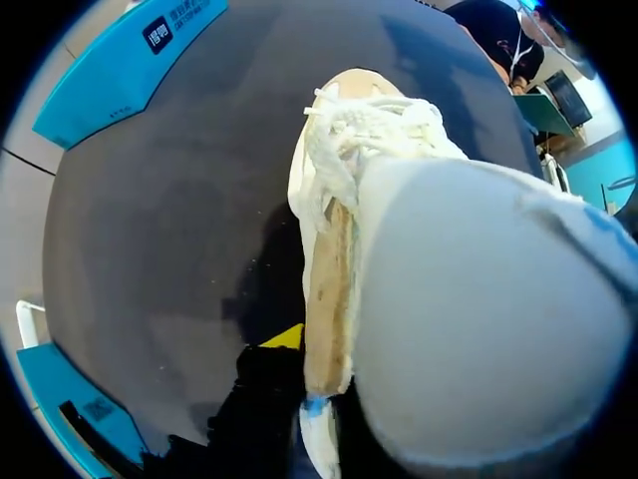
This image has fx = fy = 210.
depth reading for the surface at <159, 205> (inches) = 6.1
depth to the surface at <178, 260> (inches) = 5.9
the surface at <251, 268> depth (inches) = 6.1
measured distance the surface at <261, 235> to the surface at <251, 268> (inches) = 1.1
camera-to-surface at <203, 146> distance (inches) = 6.4
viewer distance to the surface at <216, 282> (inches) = 5.9
